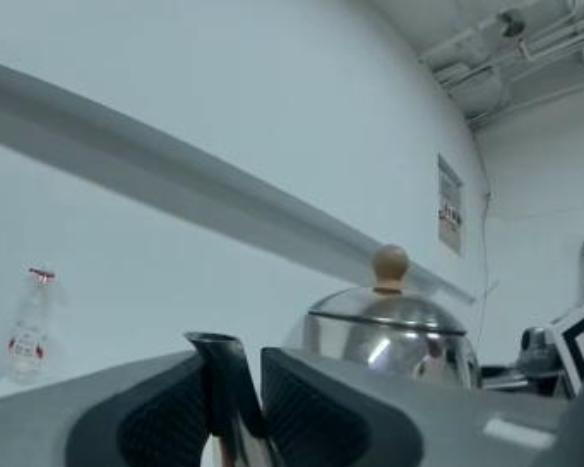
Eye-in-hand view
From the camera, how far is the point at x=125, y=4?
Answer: about 49.2 centimeters
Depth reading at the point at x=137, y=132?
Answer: about 56.7 centimeters
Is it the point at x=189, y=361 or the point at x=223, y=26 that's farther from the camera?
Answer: the point at x=223, y=26
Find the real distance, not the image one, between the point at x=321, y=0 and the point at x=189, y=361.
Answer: about 155.5 centimeters
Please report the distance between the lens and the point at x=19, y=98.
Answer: about 42.4 centimeters
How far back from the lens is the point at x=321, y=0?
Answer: about 104.6 centimeters
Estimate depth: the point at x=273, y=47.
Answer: about 79.5 centimeters
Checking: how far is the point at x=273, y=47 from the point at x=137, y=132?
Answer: about 57.1 centimeters
